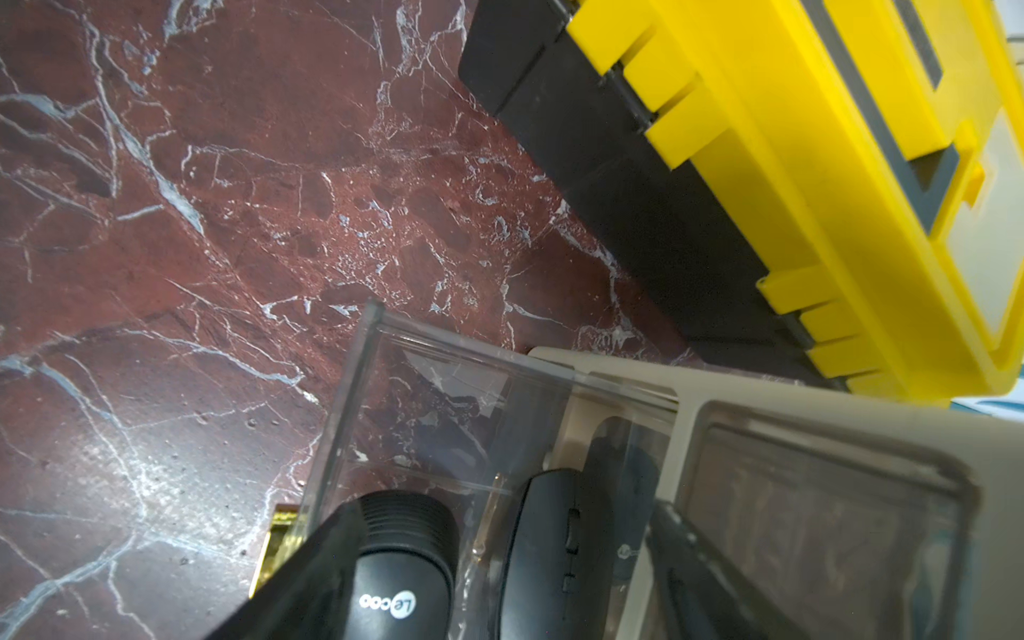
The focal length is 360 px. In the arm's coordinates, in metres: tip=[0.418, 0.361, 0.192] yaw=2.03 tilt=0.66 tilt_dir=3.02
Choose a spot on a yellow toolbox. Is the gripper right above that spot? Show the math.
Yellow toolbox: at (840, 114)
Spot straight below the gripper: (409, 410)
Gap right in the image ≈ 0.133 m
Gap up in the image ≈ 0.126 m
Image right, in the arm's axes = (cos(yaw), sin(yaw)) = (cos(2.03), sin(2.03)) = (-0.443, 0.896)
Image up, in the arm's axes = (-sin(yaw), cos(yaw)) = (-0.896, -0.443)
Move = gap right × image right + gap up × image up = 0.133 × (-0.443, 0.896) + 0.126 × (-0.896, -0.443) = (-0.172, 0.063) m
Target = tip + move = (0.418, 0.361) + (-0.172, 0.063) = (0.246, 0.424) m
Length of the move = √((-0.172)² + 0.063²) = 0.183 m
Lined up (within 0.02 m)? 0.183 ≥ 0.02, so no
